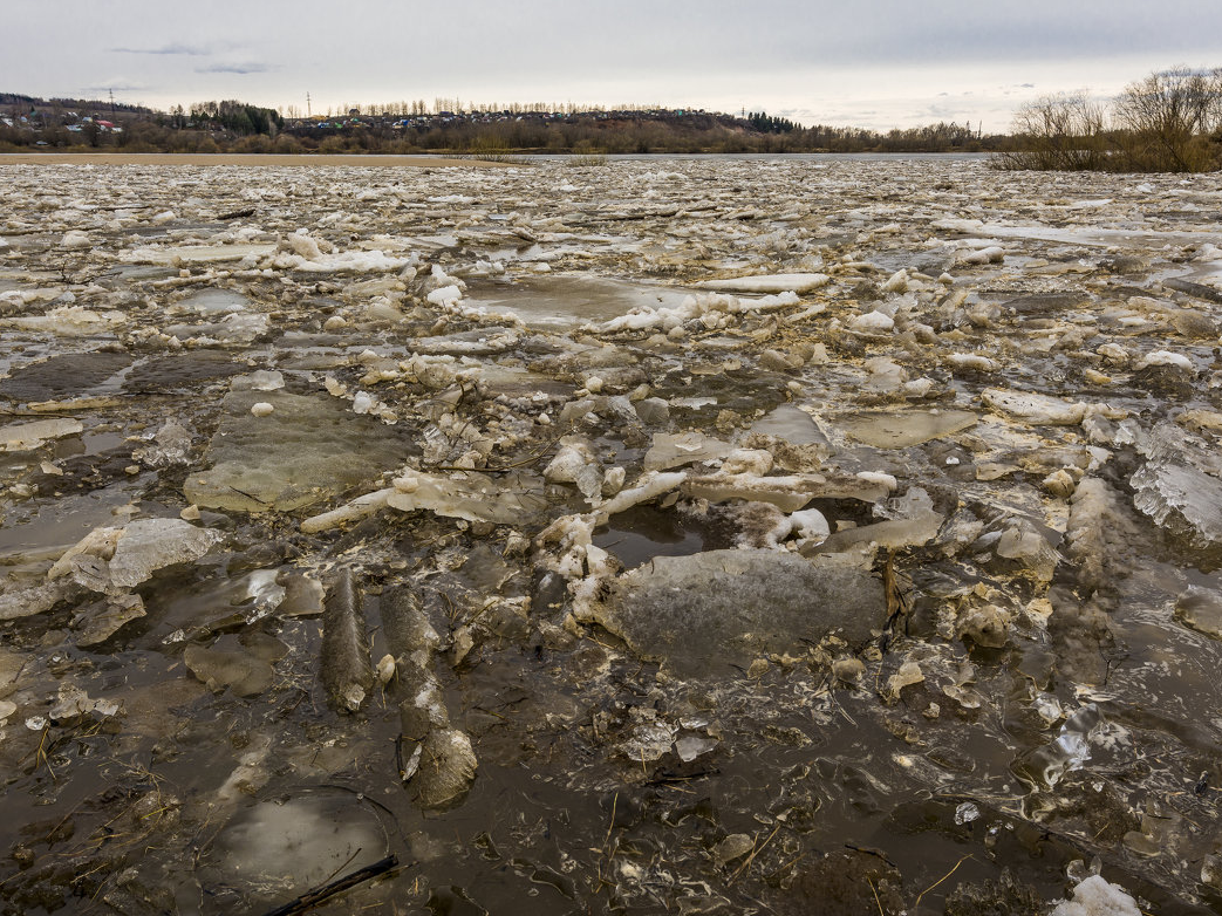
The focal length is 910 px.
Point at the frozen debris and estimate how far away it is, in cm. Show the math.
Position in the image: (737, 606)
Opposite edges: (585, 614), (882, 597)
Apparent size = √((882 - 585)² + (614 - 597)²) = 297 px
True size ≈ 95.0 cm
Distance = focal length · true size / apparent size = 910 · 95.0 / 297 = 291.1 cm
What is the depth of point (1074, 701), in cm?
258.0
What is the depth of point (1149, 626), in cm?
283.0
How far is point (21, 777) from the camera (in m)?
2.38
